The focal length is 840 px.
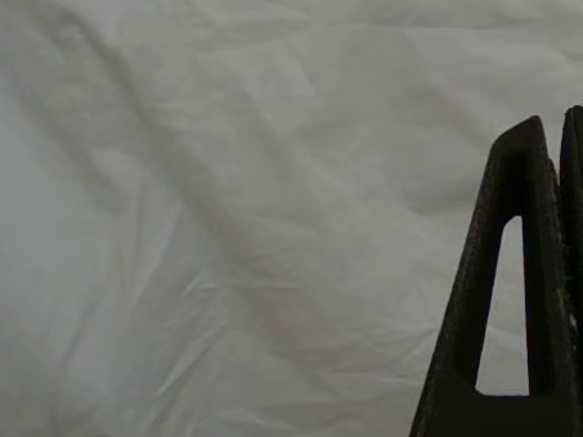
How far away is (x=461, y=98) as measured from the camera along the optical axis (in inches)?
15.99

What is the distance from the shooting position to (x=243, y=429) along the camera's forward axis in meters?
0.502

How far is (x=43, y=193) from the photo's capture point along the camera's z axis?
512 millimetres

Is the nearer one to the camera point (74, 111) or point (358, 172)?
point (358, 172)

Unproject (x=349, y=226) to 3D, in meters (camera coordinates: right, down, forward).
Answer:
(0.031, 0.004, 0.437)

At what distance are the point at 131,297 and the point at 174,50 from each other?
14.6 centimetres

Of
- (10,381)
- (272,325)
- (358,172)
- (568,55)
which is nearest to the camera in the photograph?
(568,55)

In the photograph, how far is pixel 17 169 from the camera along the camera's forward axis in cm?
51.5

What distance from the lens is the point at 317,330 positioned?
45.6cm

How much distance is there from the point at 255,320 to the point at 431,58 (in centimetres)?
17.8

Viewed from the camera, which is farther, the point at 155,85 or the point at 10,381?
the point at 10,381

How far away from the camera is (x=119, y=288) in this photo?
0.509m

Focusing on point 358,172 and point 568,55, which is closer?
point 568,55

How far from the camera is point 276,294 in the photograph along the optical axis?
1.539 ft

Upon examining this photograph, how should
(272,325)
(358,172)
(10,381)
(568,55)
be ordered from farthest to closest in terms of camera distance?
(10,381), (272,325), (358,172), (568,55)

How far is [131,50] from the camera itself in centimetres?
46.1

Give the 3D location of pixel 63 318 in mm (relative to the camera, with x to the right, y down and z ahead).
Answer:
(-124, 55, 516)

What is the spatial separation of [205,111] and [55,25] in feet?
0.307

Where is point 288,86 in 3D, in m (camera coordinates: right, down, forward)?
(0.000, -0.068, 0.438)

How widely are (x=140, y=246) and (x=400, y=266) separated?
0.155 meters

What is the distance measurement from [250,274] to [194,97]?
10.1cm

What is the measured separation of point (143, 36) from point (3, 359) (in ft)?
0.681

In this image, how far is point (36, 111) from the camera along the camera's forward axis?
1.651ft
